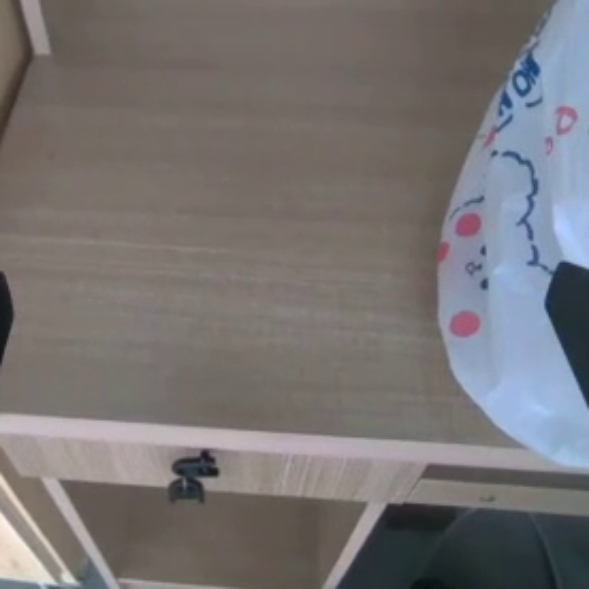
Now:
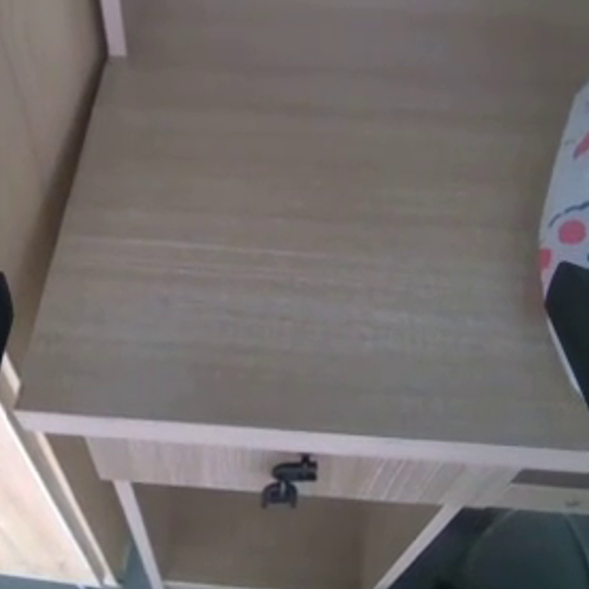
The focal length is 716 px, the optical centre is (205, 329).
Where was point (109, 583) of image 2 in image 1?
[68, 581]
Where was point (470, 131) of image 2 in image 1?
[388, 126]
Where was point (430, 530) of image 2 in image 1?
[362, 527]
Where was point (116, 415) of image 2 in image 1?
[9, 410]
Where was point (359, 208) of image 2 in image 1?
[270, 203]
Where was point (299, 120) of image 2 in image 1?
[218, 117]
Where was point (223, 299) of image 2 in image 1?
[125, 295]
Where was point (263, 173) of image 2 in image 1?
[177, 170]
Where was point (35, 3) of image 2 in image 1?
out of view
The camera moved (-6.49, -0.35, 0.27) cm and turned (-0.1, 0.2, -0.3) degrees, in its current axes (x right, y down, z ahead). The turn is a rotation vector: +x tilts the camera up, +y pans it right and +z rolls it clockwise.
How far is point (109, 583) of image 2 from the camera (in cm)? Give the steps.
Same point in image 1: (68, 581)
Lens distortion: small
With the camera's turn undone = (68, 581) rotated by (0.1, -0.2, 0.3) degrees = (64, 579)
Disparity in x = 64 - 109 = -45 px
Pixels from centre = 64 - 205 = -141 px
Depth = (focal length * move right - pixels from centre * move ahead) / disparity = (716 * (-6.49) - (-141) * 0.27) / (-45) = (-4646.84 - (-38.07)) / (-45) = -4608.77 / (-45) = 102.4 cm
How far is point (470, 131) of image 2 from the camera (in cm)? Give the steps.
Same point in image 1: (388, 126)
Lens distortion: small
With the camera's turn undone = (388, 126) rotated by (0.1, -0.2, 0.3) degrees = (386, 126)
Disparity in x = 386 - 470 = -84 px
Pixels from centre = 386 - 205 = 181 px
Depth = (focal length * move right - pixels from centre * move ahead) / disparity = (716 * (-6.49) - 181 * 0.27) / (-84) = (-4646.84 - 48.87) / (-84) = -4695.71 / (-84) = 55.9 cm
